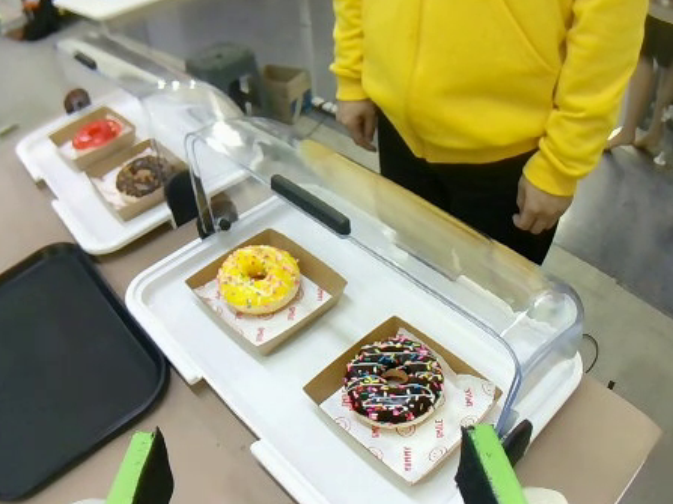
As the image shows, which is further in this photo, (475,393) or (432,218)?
(475,393)

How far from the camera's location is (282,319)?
592 mm

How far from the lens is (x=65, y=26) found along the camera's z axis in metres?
3.810

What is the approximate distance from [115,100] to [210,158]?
1.763ft

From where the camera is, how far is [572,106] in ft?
2.081

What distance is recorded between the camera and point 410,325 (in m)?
0.543

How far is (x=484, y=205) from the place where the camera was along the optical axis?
0.873m

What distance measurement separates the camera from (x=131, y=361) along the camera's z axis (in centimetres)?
57.2

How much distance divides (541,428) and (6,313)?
0.662 m

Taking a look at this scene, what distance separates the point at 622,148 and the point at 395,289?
2.197 meters

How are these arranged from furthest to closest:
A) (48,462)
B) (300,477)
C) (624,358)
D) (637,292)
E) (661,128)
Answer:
1. (661,128)
2. (637,292)
3. (624,358)
4. (48,462)
5. (300,477)

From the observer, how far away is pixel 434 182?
92.6 centimetres

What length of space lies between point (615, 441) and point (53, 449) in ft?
1.866

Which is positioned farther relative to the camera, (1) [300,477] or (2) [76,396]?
(2) [76,396]

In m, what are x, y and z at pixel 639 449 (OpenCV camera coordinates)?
(0.293, 0.190, 0.448)

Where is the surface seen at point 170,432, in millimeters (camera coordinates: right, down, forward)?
(-166, 179, 508)

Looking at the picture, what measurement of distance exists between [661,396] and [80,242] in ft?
4.834

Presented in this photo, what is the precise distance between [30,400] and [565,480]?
567 millimetres

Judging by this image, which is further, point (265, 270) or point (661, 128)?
point (661, 128)

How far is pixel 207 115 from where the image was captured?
63.2cm

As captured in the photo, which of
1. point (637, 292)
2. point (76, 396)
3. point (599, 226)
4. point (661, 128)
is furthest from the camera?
point (661, 128)

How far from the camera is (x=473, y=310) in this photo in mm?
371

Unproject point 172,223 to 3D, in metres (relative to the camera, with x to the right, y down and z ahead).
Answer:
(-0.230, -0.041, 0.740)
